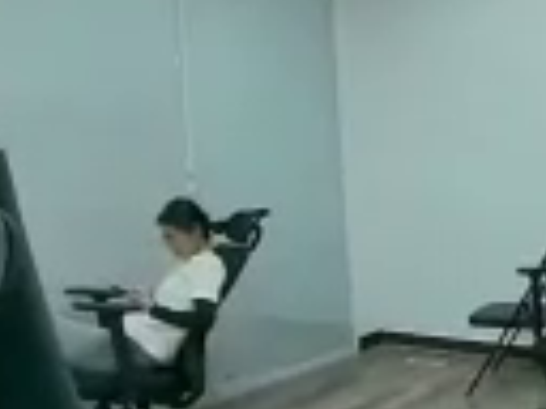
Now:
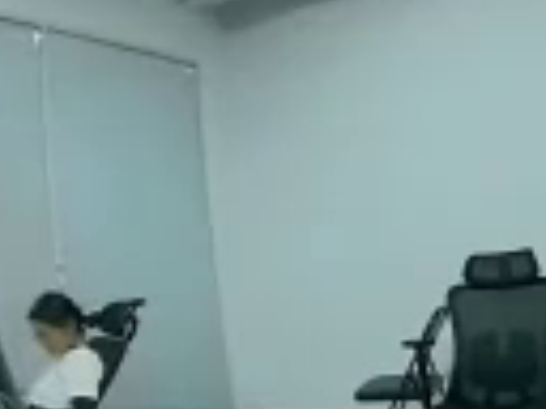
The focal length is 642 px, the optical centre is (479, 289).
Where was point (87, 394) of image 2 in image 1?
[208, 296]
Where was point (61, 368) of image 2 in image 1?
[186, 270]
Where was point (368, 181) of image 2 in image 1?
[498, 106]
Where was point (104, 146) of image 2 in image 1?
[238, 62]
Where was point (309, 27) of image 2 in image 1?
out of view
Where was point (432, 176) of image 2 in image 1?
out of view
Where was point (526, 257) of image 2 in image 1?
out of view
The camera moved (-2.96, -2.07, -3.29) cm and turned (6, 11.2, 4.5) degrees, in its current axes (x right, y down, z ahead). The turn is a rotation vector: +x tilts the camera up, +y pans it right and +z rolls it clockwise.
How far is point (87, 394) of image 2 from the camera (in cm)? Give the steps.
In image 1: (208, 296)
Lens distortion: too large to triangulate
Estimated depth ≈ 224.4 cm
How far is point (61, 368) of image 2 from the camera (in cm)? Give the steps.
In image 1: (186, 270)
Lens distortion: too large to triangulate
Estimated depth ≈ 228.4 cm
